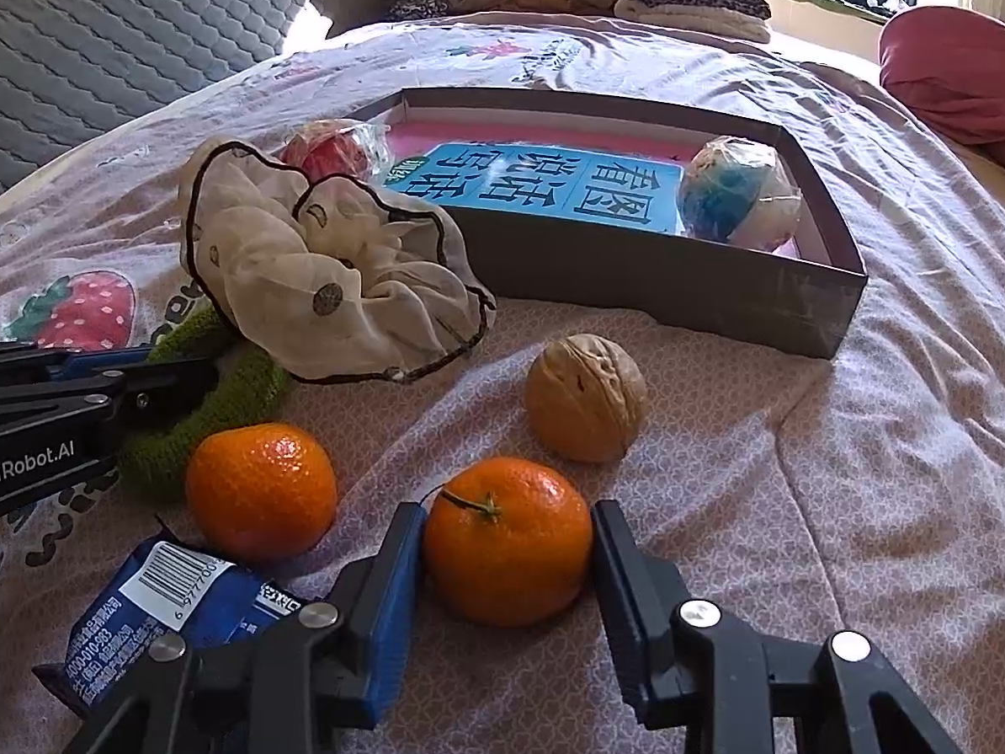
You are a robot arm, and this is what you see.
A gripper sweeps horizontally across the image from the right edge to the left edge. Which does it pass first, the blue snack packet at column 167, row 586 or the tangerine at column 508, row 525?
The tangerine
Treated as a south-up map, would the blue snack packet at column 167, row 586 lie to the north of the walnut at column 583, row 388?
Yes
